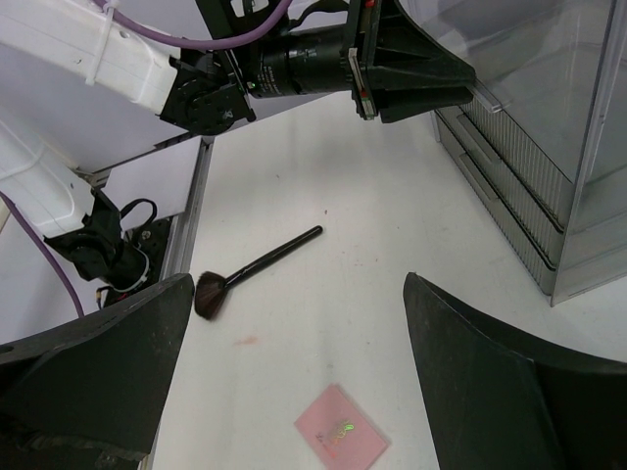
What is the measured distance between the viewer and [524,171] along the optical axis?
28.1 centimetres

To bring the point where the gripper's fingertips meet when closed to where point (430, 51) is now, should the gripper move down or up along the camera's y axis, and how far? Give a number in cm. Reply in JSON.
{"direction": "up", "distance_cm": 16.9}

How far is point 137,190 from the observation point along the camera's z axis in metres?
0.71

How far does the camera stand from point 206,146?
731 mm

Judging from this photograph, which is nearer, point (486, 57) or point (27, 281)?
point (486, 57)

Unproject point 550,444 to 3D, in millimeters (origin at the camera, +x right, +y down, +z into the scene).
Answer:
(39, 33, 62)

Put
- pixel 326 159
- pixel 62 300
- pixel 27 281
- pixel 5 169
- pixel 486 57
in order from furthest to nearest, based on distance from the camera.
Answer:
pixel 27 281 > pixel 62 300 > pixel 326 159 > pixel 5 169 > pixel 486 57

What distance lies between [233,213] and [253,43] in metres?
0.27

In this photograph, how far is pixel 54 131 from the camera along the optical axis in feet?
2.39

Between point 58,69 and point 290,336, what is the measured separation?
596 millimetres

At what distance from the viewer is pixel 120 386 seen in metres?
0.10

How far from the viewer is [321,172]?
545 millimetres

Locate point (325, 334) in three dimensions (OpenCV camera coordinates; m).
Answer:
(0.013, 0.099, 0.407)

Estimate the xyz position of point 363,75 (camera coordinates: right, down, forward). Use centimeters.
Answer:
(4.0, -13.1, 30.4)

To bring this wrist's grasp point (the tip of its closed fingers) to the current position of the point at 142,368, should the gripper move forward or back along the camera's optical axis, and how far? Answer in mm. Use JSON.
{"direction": "back", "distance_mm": 43}

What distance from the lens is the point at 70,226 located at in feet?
1.44

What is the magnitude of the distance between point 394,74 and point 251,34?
12.3 centimetres

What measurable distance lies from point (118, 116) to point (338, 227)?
0.50 metres

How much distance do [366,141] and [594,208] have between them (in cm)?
34.6

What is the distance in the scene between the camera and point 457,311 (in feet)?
0.34

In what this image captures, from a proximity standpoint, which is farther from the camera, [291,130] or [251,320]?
[291,130]

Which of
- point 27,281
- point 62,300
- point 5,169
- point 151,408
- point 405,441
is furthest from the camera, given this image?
point 27,281

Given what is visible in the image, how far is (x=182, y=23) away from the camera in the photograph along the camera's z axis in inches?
22.53

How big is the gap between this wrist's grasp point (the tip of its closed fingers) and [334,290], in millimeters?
287

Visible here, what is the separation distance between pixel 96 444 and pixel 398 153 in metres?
0.48

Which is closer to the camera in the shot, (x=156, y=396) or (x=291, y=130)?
(x=156, y=396)

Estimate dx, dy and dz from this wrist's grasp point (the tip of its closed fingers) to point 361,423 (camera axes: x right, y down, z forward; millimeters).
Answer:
(48, 145, 188)
